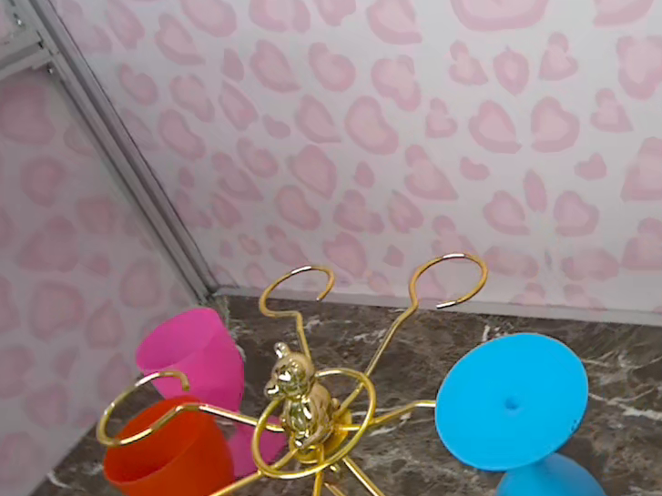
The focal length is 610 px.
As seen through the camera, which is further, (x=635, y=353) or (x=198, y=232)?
(x=198, y=232)

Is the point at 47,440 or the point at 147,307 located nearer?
the point at 47,440

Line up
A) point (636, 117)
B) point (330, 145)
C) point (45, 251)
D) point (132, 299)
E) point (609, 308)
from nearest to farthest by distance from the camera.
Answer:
point (636, 117), point (609, 308), point (330, 145), point (45, 251), point (132, 299)

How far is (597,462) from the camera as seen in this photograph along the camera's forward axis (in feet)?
1.847

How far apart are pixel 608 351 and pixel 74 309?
2.359 ft

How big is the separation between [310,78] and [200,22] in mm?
141

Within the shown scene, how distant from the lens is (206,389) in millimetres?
692

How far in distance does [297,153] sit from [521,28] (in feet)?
1.174

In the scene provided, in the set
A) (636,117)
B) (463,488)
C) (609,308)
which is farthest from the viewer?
(609,308)

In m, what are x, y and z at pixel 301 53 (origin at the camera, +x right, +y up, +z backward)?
(-0.026, 0.211, -0.752)

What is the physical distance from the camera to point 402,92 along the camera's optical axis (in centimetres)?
70.9

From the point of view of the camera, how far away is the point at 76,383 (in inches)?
39.25

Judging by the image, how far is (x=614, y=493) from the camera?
533 mm

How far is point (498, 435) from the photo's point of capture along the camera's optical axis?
0.276 m

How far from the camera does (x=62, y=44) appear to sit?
3.019 ft

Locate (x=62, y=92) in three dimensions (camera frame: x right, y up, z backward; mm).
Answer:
(-324, 191, -952)

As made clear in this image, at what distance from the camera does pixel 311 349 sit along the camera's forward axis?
2.867 ft

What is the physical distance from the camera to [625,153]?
1.954ft

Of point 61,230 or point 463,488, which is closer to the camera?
point 463,488

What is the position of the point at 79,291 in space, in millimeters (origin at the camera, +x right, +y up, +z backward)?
(-315, -54, -992)

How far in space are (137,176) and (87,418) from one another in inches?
12.60

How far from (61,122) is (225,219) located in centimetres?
22.6

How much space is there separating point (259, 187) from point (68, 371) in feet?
1.113
